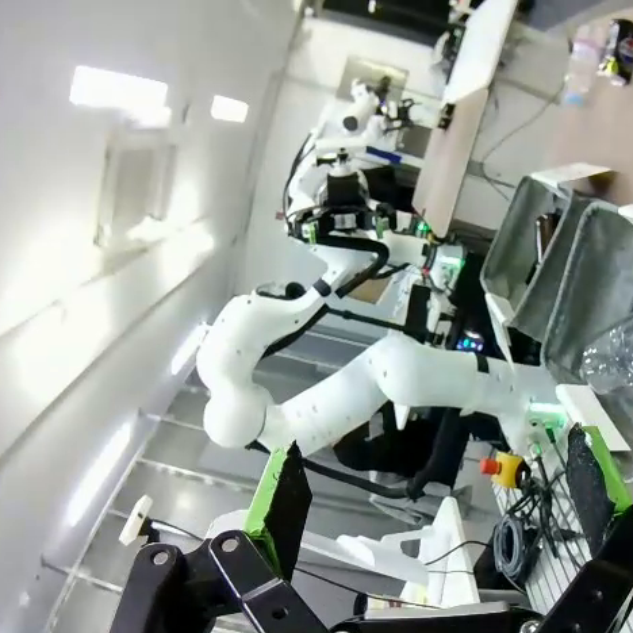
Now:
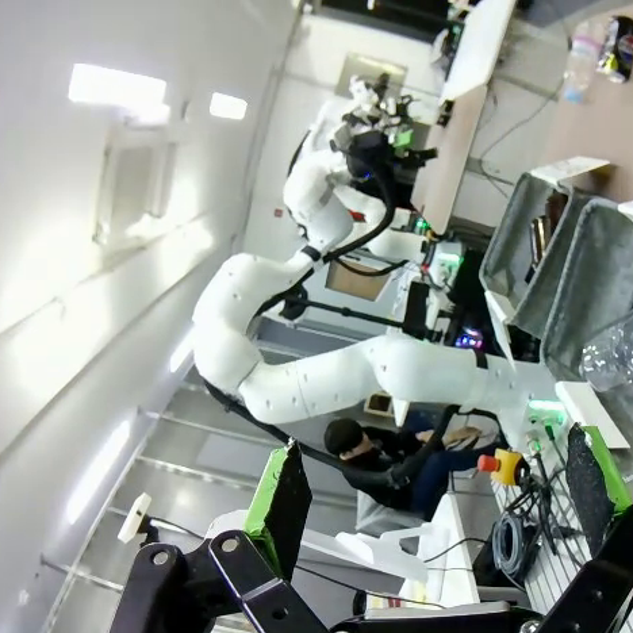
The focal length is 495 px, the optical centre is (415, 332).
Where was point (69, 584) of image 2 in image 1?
[70, 586]
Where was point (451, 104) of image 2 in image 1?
[452, 108]
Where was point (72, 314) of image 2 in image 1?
[73, 316]
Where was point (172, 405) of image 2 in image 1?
[173, 407]
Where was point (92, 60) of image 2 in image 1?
[93, 61]
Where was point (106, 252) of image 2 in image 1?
[107, 254]
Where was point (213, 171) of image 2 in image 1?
[214, 173]
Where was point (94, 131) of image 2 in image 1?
[95, 134]
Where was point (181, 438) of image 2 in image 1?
[183, 441]
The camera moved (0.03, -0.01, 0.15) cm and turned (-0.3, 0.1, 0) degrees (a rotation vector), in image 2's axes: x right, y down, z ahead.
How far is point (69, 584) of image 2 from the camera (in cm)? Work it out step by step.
Match in image 1: (70, 586)
Lens distortion: too large to triangulate
Depth ~ 233.6 cm
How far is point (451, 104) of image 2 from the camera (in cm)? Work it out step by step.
Match in image 1: (452, 108)
Lens distortion: too large to triangulate
Depth ~ 232.3 cm
